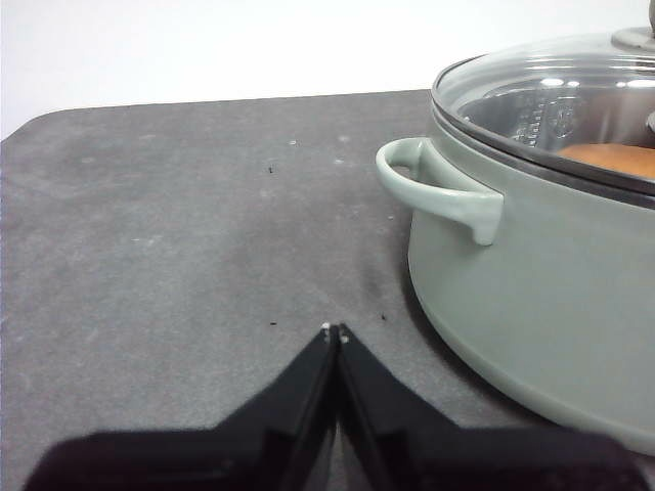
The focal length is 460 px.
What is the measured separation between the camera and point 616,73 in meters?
0.319

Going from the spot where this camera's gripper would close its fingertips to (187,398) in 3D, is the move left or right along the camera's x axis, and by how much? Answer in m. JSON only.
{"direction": "left", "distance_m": 0.081}

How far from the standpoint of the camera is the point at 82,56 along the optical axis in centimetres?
67.1

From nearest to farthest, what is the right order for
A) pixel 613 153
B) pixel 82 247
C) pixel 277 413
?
pixel 277 413, pixel 613 153, pixel 82 247

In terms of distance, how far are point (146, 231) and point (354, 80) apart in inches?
18.43

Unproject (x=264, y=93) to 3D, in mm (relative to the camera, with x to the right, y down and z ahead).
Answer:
(-111, -241, 735)

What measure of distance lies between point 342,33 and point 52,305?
56.5 cm

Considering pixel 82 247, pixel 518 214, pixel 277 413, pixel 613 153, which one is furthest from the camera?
pixel 82 247

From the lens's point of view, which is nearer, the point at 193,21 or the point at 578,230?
the point at 578,230

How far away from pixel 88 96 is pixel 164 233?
430mm

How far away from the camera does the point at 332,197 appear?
1.471 ft

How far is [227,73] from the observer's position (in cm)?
71.1

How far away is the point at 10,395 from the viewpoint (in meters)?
0.260

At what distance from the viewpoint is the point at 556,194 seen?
17.3 centimetres

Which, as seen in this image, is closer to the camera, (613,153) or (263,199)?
(613,153)

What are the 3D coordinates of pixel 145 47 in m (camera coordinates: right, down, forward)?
(-0.274, -0.288, 0.676)

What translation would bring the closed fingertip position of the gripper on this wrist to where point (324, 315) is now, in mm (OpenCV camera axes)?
(-7, 20, 177)

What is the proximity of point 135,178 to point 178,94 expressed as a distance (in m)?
0.279

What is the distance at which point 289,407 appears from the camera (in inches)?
3.36

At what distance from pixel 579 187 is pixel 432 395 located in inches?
5.49

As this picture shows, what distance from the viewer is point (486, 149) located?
19.5 cm

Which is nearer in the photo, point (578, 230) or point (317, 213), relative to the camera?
point (578, 230)

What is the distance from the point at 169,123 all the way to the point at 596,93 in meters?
0.517

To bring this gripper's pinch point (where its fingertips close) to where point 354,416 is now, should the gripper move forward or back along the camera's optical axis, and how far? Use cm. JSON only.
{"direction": "back", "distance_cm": 4.1}

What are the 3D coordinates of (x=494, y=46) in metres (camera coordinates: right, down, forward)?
(0.256, -0.321, 0.749)

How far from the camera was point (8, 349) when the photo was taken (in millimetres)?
289

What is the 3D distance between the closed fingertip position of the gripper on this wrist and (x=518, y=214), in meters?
0.100
